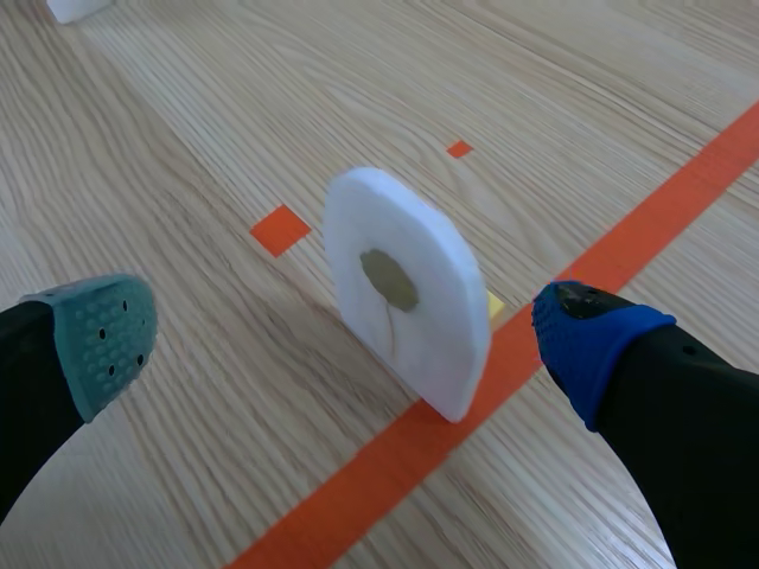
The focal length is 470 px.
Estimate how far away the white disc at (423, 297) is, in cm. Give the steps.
True size ≈ 5.6 cm
Edges: (326, 201), (485, 359)
Apparent size = sqrt((485 - 326)^2 + (359 - 201)^2) = 224 px
Depth = focal length * true size / apparent size = 470 * 5.6 / 224 = 11.8 cm
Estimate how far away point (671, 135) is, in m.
0.215
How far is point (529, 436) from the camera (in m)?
0.149
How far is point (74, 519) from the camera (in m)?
0.140
